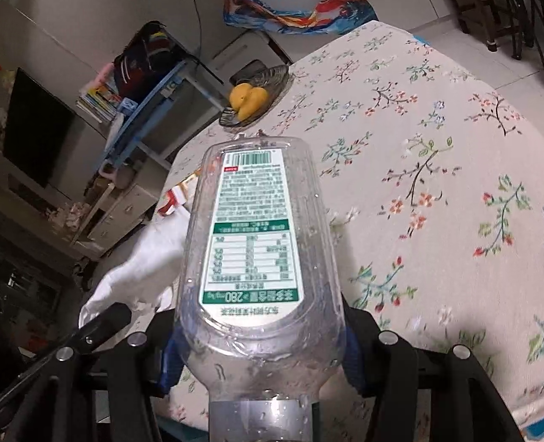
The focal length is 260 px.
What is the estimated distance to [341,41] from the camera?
34.1 centimetres

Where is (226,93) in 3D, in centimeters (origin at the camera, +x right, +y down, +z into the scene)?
(-22.7, -64.6, 118.9)

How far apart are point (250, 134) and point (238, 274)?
0.309 meters

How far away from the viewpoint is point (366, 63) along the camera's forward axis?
25.9 cm

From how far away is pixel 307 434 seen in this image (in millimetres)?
55

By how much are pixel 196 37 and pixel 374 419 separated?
155.8cm

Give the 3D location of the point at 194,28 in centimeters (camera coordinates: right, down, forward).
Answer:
(-40.2, -103.5, 107.3)

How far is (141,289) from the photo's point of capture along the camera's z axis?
15.4 cm

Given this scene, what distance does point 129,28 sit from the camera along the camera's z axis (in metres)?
1.017

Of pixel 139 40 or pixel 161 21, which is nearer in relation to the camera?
pixel 139 40

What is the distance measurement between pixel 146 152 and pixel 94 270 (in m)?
1.867

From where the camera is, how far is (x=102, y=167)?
4.633ft

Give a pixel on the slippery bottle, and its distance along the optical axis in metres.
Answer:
(254, 262), 0.080 metres

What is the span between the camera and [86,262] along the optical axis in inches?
99.99

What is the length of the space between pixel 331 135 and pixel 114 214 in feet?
6.437

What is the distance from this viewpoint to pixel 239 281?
3.00 inches

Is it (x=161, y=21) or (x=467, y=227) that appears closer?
(x=467, y=227)

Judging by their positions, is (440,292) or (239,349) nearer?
(239,349)
